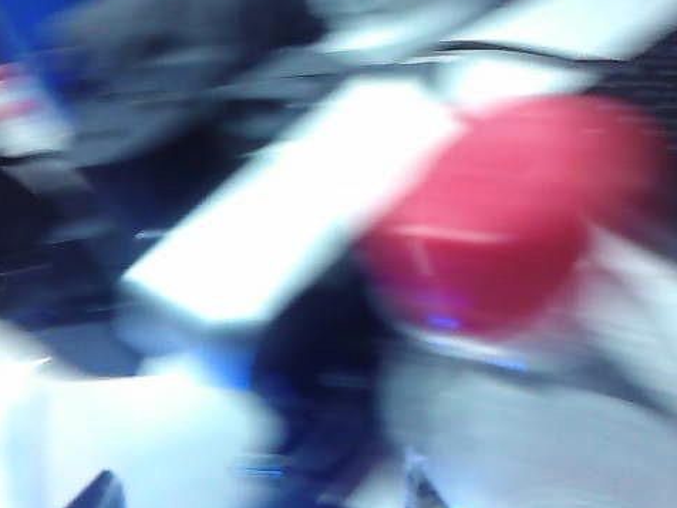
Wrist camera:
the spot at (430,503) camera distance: 9.2 centimeters.
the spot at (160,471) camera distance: 39.2 centimeters.
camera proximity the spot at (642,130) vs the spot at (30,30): The spot at (642,130).
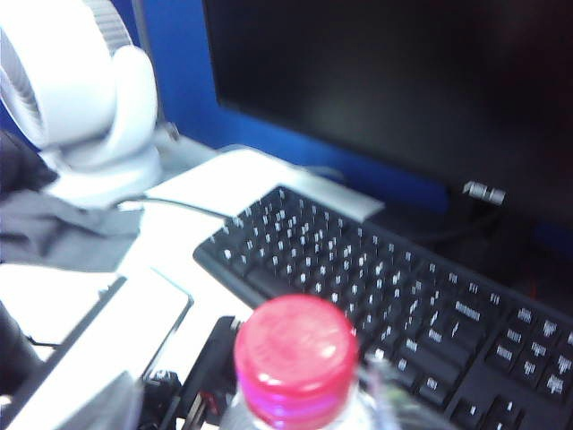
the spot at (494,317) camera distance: 34.8 centimeters.
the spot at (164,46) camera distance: 73.1 centimeters.
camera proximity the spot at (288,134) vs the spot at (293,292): The spot at (293,292).
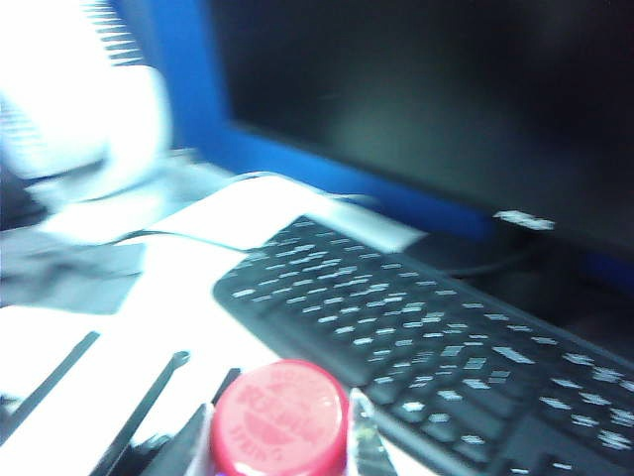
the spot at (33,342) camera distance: 41.1 centimeters.
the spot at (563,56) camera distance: 23.8 centimeters.
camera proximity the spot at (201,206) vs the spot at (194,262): The spot at (194,262).
